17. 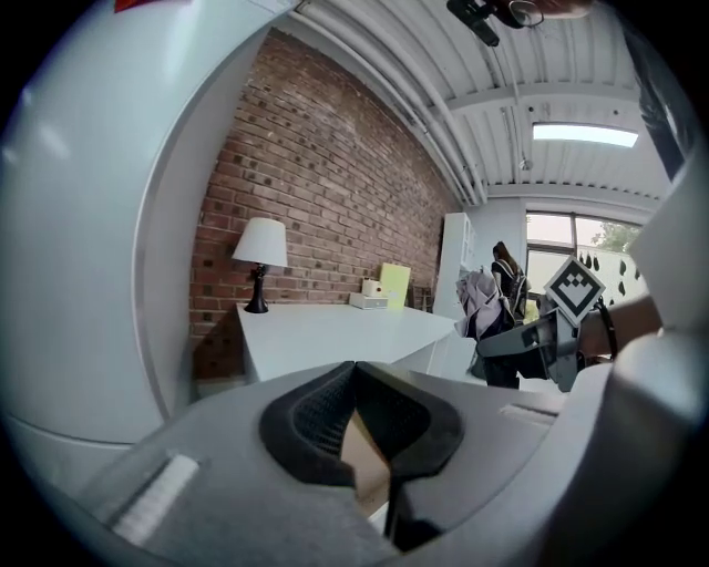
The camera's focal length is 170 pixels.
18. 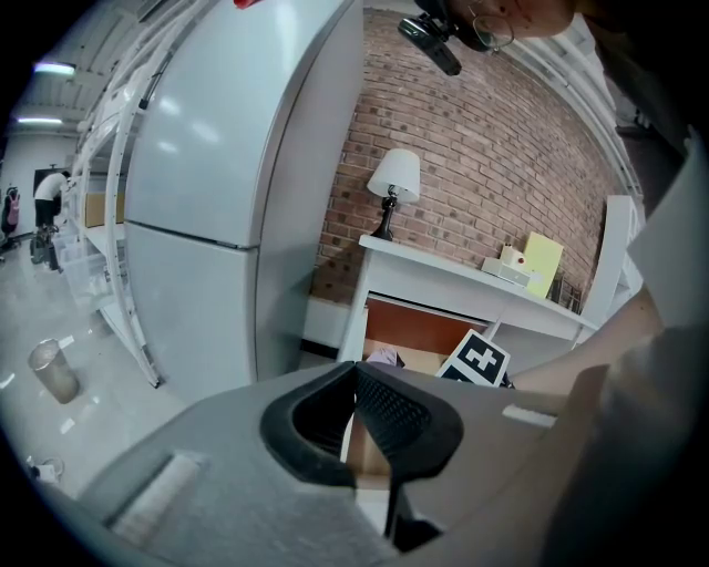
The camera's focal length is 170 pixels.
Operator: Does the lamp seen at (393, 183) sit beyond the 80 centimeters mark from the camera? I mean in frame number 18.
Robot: no
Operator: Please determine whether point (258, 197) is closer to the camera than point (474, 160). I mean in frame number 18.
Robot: yes
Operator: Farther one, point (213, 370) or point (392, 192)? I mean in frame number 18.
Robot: point (392, 192)
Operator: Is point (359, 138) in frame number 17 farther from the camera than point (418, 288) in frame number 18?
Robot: yes
